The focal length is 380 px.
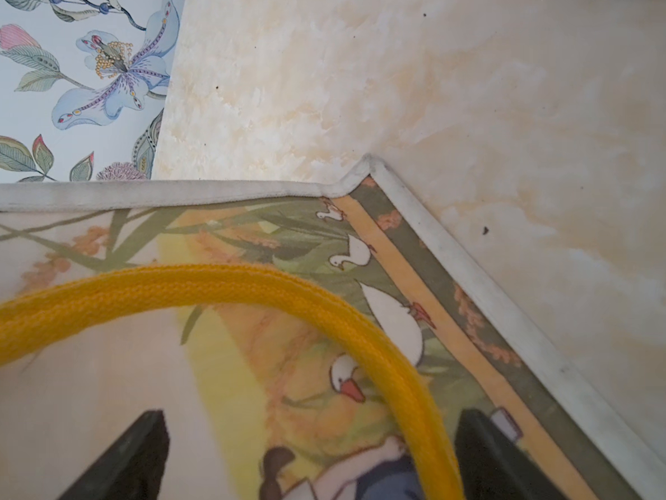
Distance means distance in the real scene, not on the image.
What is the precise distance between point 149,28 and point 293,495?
1.947ft

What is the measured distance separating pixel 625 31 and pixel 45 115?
615mm

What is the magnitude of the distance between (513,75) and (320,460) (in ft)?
0.590

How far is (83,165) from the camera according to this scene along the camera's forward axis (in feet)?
1.761

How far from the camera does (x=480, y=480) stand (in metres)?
0.090

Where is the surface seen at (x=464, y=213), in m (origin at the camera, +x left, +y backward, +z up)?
(-0.068, -0.201, 0.018)

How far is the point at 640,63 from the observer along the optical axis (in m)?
0.151

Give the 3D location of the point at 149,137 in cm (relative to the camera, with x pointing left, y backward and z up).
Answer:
(29.5, -57.6, 16.9)

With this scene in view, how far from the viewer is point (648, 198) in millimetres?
149

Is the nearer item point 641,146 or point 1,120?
point 641,146

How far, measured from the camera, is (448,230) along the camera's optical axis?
20.7cm

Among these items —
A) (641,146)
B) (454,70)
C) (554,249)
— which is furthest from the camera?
(454,70)

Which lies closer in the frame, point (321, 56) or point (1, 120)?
point (321, 56)

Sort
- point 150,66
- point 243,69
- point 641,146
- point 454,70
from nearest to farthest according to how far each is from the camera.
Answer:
point 641,146, point 454,70, point 243,69, point 150,66

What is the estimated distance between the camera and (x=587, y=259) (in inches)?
6.41

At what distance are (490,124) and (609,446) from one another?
0.136 m

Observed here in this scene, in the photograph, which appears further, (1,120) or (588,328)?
(1,120)

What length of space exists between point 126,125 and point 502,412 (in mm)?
598

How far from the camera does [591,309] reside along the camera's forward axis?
0.162m

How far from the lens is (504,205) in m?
0.187

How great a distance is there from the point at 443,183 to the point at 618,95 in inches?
3.17

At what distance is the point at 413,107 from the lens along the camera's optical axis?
8.81 inches

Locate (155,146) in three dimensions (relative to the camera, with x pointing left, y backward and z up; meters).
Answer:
(0.290, -0.587, 0.159)
